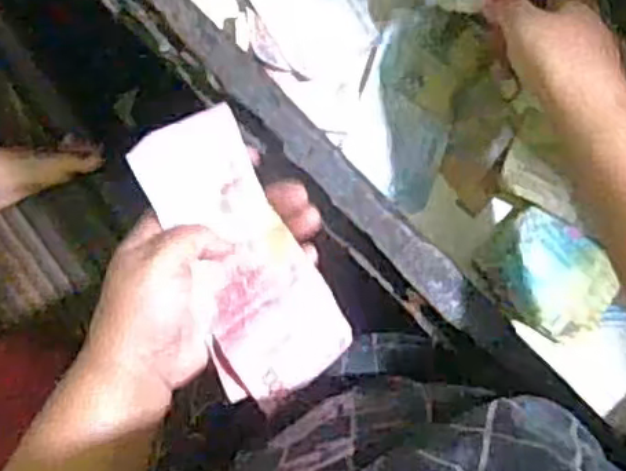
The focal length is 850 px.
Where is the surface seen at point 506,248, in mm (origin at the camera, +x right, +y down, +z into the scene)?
(125, 8, 572)

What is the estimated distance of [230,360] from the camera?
0.452m

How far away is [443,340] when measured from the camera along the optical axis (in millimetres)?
525

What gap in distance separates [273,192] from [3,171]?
0.494 metres

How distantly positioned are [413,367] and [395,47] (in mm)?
202

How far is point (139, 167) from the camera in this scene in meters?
0.453

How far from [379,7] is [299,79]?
71 mm

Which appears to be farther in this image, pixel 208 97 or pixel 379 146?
pixel 379 146

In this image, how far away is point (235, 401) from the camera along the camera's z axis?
0.461m

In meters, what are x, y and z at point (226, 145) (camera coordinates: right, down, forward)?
(-0.048, -0.050, 0.469)

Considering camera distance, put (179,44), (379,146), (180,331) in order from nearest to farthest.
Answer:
(180,331), (179,44), (379,146)

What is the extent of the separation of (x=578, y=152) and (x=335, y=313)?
0.151 metres

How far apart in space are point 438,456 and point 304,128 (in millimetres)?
249

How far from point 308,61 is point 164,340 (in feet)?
0.702

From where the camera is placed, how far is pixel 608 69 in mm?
446

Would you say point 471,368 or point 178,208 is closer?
point 178,208

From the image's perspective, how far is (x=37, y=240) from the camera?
0.937m

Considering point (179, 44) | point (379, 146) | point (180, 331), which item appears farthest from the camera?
point (379, 146)

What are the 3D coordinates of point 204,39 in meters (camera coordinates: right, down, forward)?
(-0.064, -0.116, 0.497)

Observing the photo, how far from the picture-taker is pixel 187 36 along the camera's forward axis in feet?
1.626

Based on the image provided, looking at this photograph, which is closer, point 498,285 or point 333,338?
point 333,338

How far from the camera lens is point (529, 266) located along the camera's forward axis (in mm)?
570

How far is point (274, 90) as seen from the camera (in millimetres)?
503
